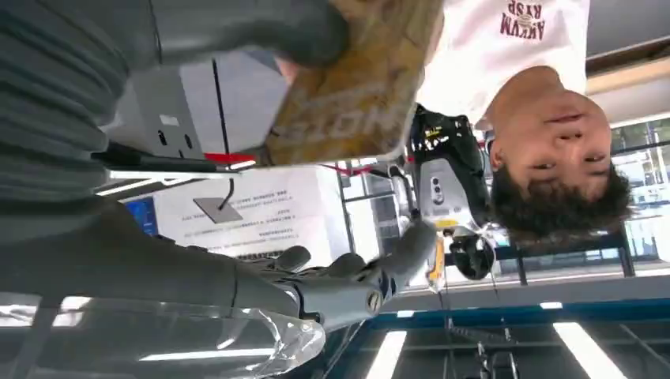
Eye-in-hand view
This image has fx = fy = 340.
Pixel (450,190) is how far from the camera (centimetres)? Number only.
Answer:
164.2
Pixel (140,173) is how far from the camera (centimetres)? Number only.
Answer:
87.9
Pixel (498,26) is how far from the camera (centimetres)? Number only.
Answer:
58.9
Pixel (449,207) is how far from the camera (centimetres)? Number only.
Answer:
164.7
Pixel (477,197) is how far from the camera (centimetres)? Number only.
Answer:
159.6
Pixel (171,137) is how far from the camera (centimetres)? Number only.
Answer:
103.6
